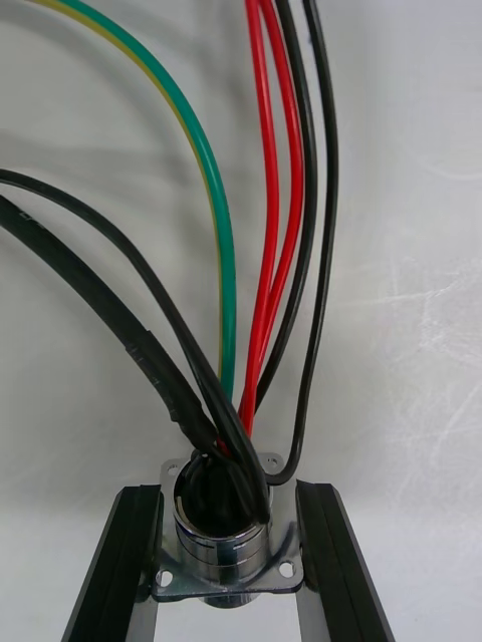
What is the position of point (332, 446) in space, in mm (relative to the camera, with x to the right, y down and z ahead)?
(26, 35, 109)

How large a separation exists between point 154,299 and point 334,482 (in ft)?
0.24

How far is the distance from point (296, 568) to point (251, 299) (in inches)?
2.51

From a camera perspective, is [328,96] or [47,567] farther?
[47,567]

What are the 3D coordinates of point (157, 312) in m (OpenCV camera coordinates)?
(-0.021, -0.002, 0.101)

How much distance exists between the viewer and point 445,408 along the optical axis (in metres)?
0.10

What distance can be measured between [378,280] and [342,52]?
0.05m

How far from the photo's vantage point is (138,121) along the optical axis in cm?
8.8

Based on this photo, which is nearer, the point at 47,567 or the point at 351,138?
the point at 351,138

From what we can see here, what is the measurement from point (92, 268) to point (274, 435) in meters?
0.07

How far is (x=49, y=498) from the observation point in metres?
0.12

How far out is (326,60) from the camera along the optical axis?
81 millimetres

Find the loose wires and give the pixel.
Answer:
(226, 282)

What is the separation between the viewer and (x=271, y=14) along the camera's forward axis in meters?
0.08

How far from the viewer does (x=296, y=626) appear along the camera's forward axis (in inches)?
5.01

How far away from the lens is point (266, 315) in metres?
0.09

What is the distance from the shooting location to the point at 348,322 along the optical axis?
0.10 metres

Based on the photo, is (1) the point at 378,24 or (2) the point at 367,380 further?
(2) the point at 367,380
